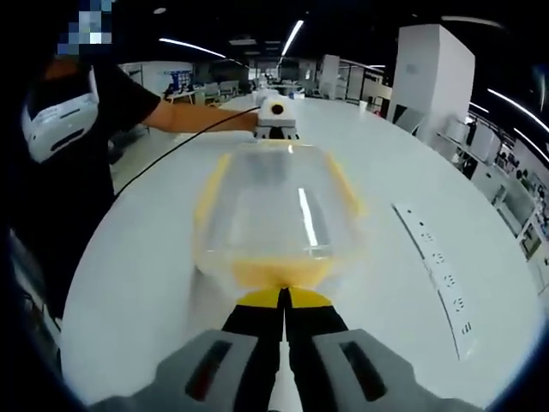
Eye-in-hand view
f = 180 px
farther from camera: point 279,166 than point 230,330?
yes

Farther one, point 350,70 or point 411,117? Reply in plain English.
The more distant is point 350,70.

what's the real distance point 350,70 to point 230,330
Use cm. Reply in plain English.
Approximately 698.5 centimetres.

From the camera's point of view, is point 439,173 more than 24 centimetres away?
yes

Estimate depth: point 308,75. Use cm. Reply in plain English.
It's about 500.8 centimetres away.

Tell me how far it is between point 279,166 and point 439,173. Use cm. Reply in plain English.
Estimated: 58.0 centimetres.

